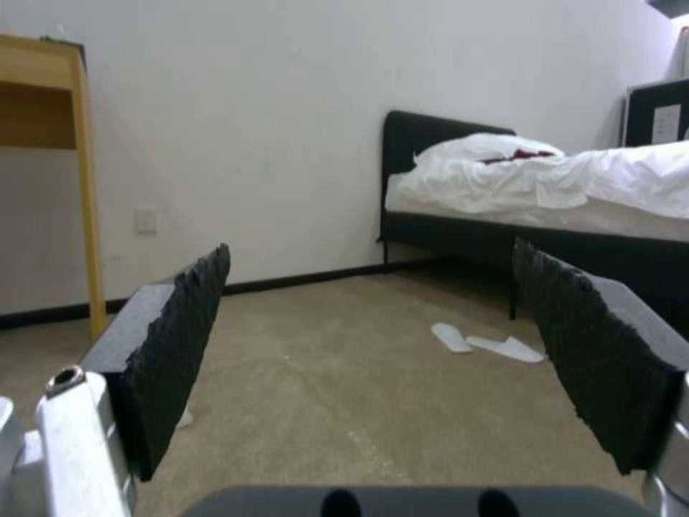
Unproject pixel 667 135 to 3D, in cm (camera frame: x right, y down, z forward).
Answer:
(343.6, -100.5, 375.8)

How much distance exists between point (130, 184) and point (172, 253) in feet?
1.006

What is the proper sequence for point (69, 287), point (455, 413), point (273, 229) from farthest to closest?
point (273, 229) → point (69, 287) → point (455, 413)

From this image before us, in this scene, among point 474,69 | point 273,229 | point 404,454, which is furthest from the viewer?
point 474,69

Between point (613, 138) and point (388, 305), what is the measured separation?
3.756 metres

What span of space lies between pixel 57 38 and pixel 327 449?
1706mm

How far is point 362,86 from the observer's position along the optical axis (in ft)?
7.412

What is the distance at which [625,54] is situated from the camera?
12.777 ft

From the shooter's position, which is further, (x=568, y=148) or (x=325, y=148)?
(x=568, y=148)

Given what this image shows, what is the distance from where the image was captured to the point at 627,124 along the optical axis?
4.052 metres

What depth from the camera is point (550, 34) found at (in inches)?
124.66

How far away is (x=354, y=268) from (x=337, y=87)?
0.870 metres

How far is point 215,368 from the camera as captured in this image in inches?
46.45

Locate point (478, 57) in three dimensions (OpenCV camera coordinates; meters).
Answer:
(1.035, -1.190, 2.736)

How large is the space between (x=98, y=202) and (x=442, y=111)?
2202 millimetres

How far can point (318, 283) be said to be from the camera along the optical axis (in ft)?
7.178

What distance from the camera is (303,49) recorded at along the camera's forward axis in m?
2.044

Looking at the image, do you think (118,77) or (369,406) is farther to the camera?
(118,77)

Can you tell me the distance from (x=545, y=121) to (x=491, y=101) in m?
0.774

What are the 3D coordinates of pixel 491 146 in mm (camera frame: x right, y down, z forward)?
(889, -520, 2145)

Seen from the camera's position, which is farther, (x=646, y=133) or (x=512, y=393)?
(x=646, y=133)

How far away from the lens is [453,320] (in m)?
1.597

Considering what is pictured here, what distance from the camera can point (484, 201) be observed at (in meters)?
1.702
